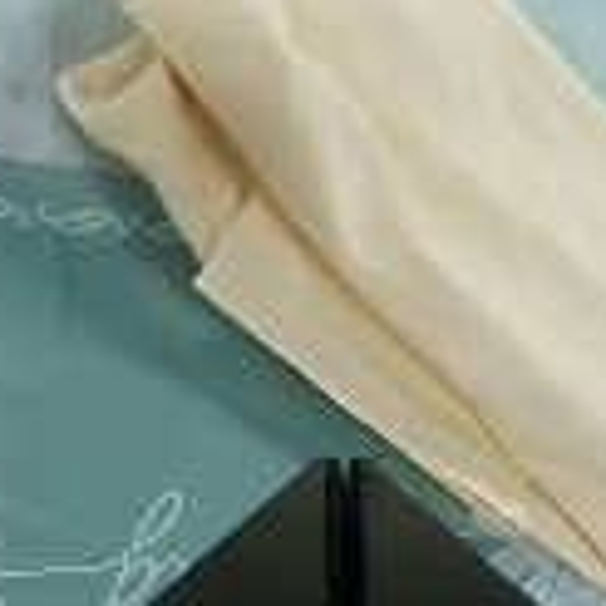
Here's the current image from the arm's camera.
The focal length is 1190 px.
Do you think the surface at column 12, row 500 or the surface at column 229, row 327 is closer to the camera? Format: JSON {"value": "surface at column 12, row 500"}
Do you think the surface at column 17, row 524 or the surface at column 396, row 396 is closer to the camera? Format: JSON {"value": "surface at column 17, row 524"}
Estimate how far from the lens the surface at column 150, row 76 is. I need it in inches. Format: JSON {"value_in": 15.7}
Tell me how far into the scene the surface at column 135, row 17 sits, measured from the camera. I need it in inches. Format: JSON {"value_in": 15.4}
